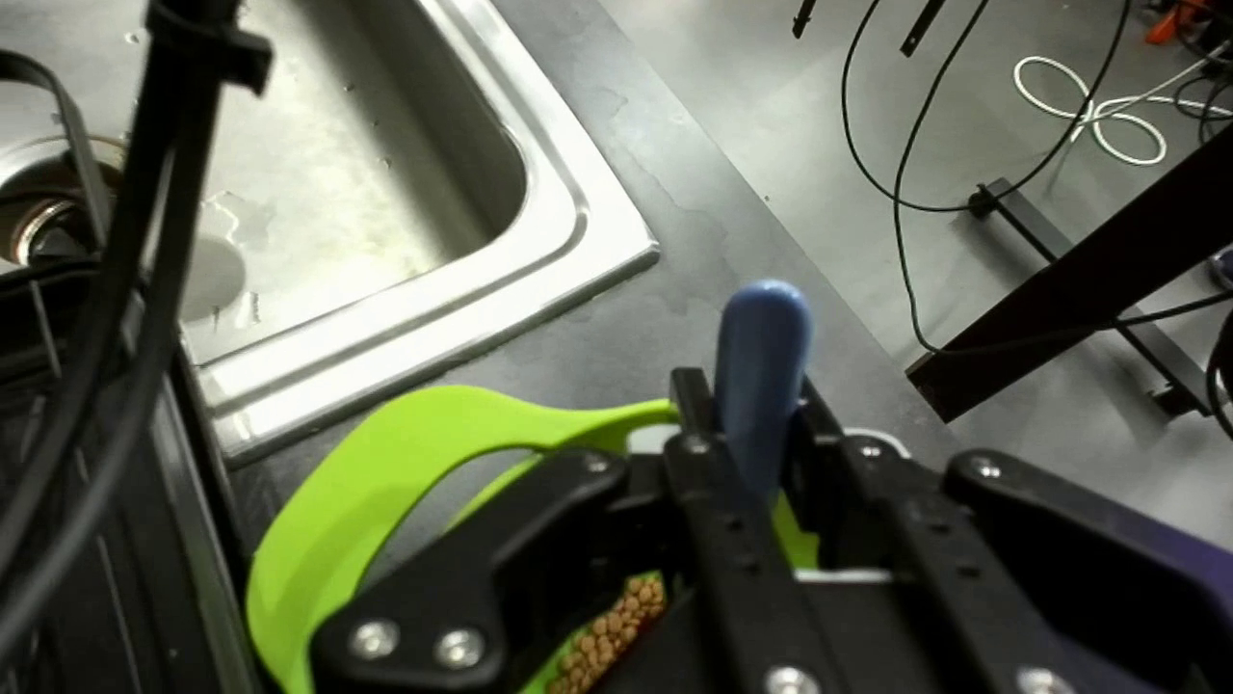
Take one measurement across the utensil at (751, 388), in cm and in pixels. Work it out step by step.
Real span ≈ 1.9 cm
Edge pixels: (713, 384), (800, 394)
Span in the image = √((800 - 713)² + (394 - 384)²) = 88 px
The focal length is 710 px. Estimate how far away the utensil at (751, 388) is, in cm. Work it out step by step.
Distance = focal length × real span / span in the image = 710 × 1.9 / 88 = 15.3 cm
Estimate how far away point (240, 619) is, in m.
0.201
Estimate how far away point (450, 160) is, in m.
0.452
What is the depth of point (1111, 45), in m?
1.886
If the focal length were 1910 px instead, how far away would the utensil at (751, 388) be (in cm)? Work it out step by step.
Distance = focal length × real span / span in the image = 1910 × 1.9 / 88 = 41.2 cm
